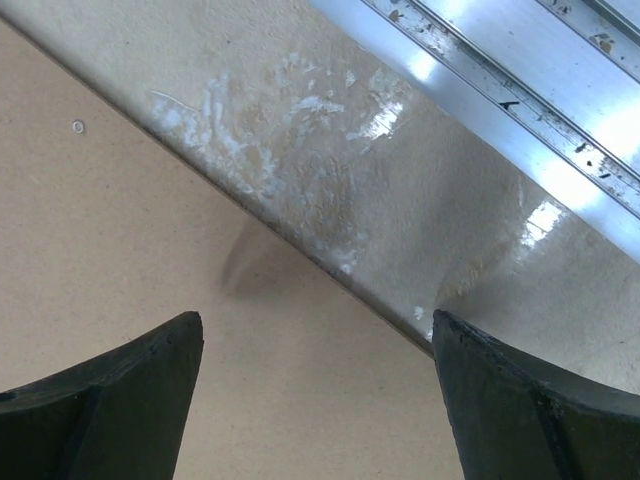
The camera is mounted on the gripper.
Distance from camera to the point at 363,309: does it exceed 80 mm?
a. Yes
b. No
a
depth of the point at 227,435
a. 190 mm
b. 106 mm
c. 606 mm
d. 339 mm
a
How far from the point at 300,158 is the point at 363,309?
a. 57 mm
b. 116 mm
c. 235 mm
a
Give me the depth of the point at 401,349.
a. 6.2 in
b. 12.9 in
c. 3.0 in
a
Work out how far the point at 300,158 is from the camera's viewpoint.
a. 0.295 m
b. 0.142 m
b
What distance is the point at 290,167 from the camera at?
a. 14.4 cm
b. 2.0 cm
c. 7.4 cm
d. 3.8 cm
a
